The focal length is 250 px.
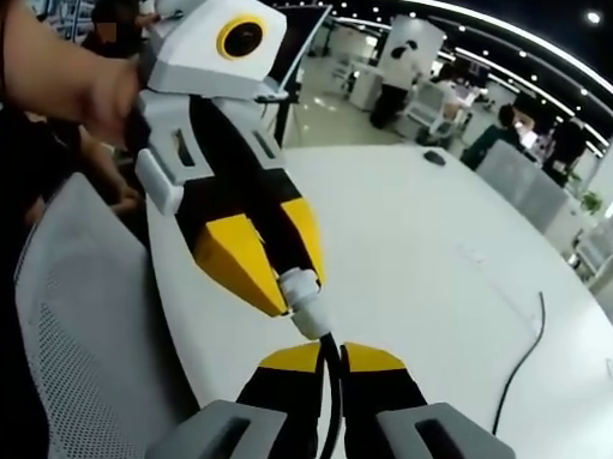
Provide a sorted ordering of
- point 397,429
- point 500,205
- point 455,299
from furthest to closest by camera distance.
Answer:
point 500,205 → point 455,299 → point 397,429

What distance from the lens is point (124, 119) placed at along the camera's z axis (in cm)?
11.2

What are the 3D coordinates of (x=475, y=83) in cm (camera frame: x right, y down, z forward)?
(223.8, -196.4, 242.2)

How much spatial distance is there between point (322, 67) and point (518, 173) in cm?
477.4

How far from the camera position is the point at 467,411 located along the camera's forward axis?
239 millimetres

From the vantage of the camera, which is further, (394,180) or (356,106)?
(356,106)

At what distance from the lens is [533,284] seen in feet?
1.558

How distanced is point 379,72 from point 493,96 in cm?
291.4

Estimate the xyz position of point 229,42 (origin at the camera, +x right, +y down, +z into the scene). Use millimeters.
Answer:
(-42, -97, 102)

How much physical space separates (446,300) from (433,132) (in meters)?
2.647

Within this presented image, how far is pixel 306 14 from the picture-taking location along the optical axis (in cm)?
43.8

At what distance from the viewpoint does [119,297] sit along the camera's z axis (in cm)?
23.8

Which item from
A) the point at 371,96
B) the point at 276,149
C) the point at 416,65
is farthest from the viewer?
the point at 371,96

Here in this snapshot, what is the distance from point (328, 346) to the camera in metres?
0.106

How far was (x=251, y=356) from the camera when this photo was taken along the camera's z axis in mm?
270

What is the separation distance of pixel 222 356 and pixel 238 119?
0.254 metres

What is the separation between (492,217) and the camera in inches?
26.64

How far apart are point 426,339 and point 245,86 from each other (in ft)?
1.270

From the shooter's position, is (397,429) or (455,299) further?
(455,299)

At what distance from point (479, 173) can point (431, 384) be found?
3.327 ft

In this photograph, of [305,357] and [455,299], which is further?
[455,299]

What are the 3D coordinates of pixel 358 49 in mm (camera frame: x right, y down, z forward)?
(1056, -3900, 4419)

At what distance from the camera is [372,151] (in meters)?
0.777
